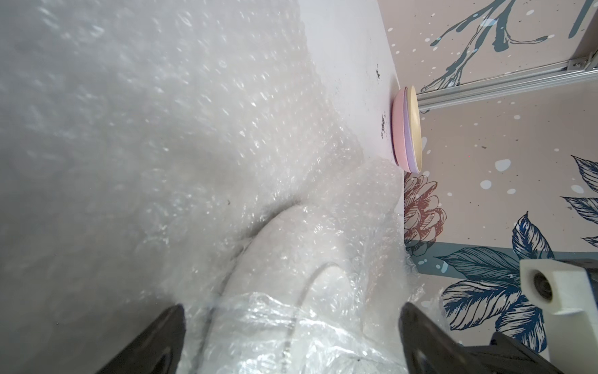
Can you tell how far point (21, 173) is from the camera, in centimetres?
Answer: 6 centimeters
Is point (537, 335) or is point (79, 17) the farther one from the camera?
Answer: point (537, 335)
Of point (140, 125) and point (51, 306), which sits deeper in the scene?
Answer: point (140, 125)
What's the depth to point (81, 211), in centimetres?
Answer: 7 centimeters
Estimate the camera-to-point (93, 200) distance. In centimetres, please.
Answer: 7 centimeters
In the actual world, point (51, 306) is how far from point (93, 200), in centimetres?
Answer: 3 centimeters
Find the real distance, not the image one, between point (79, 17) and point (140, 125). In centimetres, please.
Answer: 3 centimeters
